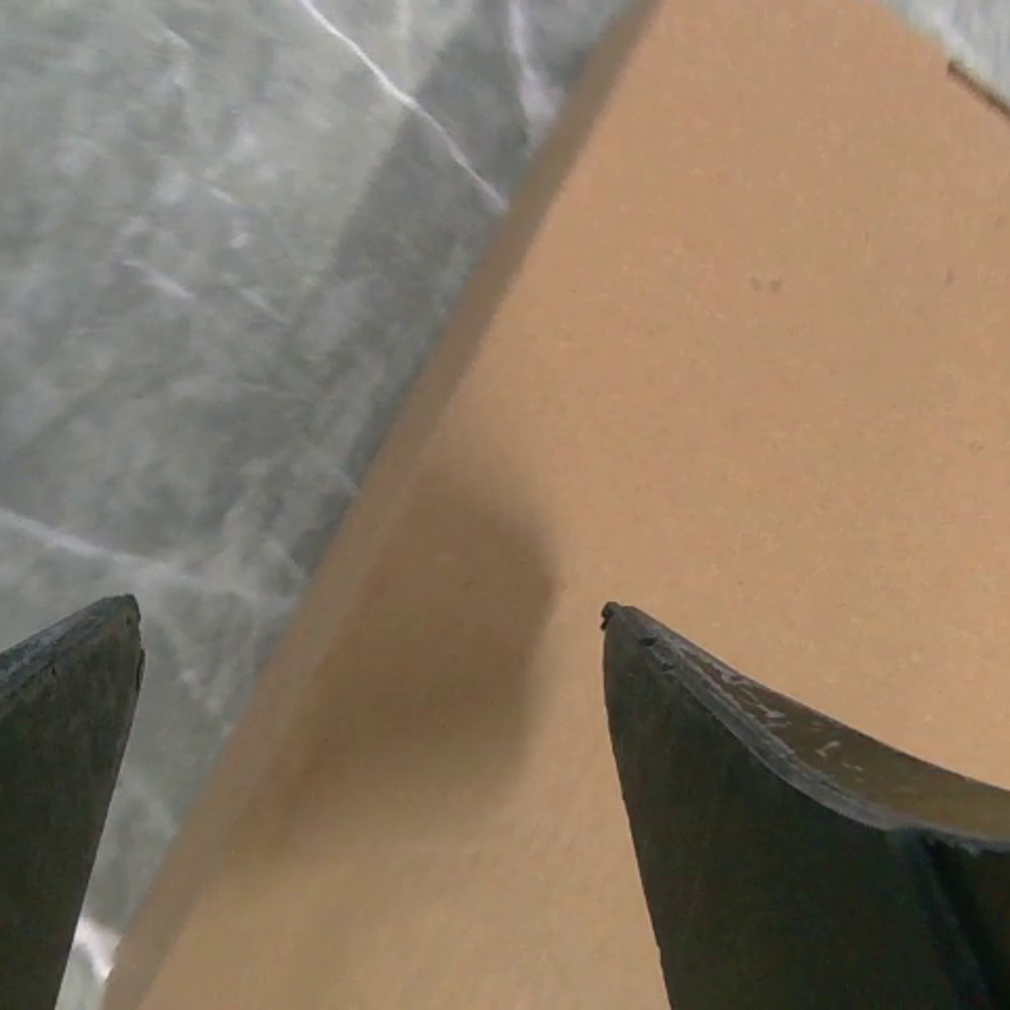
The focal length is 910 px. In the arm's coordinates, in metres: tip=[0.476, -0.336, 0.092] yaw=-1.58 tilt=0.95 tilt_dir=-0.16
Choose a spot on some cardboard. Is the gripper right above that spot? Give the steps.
Cardboard: at (857, 405)
Going straight down, the gripper lands at: (357, 612)
Error right in the picture ≈ 0.101 m
Error up in the picture ≈ 0.041 m
Picture right, in the arm's axes = (cos(yaw), sin(yaw)) = (cos(-1.58), sin(-1.58)) = (-0.009, -1.000)
Picture up, in the arm's axes = (-sin(yaw), cos(yaw)) = (1.000, -0.009)
Move = error right × picture right + error up × picture up = 0.101 × (-0.009, -1.000) + 0.041 × (1.000, -0.009) = (0.040, -0.101) m
Goal = tip + move = (0.476, -0.336) + (0.040, -0.101) = (0.516, -0.437) m
Length of the move = √(0.040² + (-0.101)²) = 0.109 m
Lined up (within 0.02 m)? 0.109 ≥ 0.02, so no
